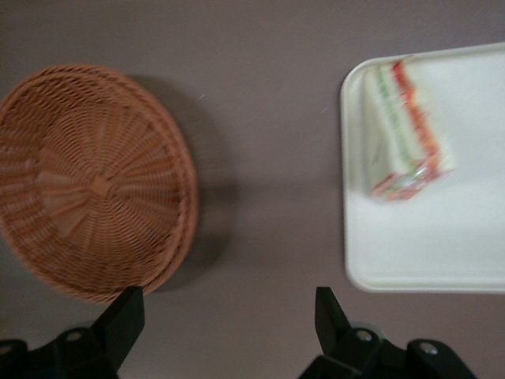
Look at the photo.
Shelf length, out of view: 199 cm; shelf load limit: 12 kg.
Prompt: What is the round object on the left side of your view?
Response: It is a reddish-brown woven wicker basket.

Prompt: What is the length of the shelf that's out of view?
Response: 199 cm

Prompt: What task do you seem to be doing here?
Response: I seem to be moving a piece of food between a round woven container and a flat white one.

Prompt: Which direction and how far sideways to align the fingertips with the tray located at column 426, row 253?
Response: 0.214 m right

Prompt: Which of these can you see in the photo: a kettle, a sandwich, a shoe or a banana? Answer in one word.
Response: Sandwich

